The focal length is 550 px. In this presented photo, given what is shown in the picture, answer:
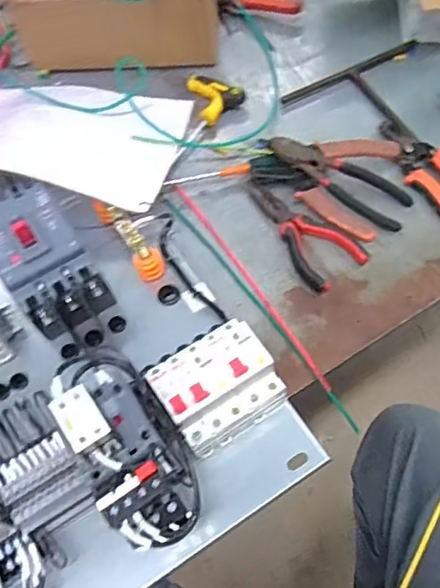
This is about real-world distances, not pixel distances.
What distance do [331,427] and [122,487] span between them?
0.808 m

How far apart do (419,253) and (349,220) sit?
0.081 meters

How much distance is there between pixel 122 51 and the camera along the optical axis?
0.711 m

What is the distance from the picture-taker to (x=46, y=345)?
20.98 inches

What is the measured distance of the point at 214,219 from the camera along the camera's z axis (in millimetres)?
596

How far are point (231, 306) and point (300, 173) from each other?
15.6cm

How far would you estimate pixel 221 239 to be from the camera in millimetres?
581

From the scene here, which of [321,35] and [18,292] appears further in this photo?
[321,35]

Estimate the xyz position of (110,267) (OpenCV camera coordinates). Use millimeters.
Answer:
(-109, -24, 579)

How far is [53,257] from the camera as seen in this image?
502mm

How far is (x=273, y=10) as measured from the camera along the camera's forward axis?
748 mm

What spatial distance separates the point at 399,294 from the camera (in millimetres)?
529

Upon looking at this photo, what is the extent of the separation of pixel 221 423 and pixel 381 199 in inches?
12.14

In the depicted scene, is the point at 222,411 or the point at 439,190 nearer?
the point at 222,411

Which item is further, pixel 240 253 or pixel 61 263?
pixel 240 253

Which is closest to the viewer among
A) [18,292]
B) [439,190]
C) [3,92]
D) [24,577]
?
[24,577]

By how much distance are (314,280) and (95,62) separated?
15.90 inches

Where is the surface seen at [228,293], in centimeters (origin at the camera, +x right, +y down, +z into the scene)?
(1.0, 0.1, 55.4)

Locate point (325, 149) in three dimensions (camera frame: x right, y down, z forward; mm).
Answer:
(114, -153, 599)

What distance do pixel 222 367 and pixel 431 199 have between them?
0.307m

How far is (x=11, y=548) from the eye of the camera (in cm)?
41.3

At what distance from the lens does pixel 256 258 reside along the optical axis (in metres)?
0.564

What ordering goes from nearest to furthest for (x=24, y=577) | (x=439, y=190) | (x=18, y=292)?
(x=24, y=577) → (x=18, y=292) → (x=439, y=190)
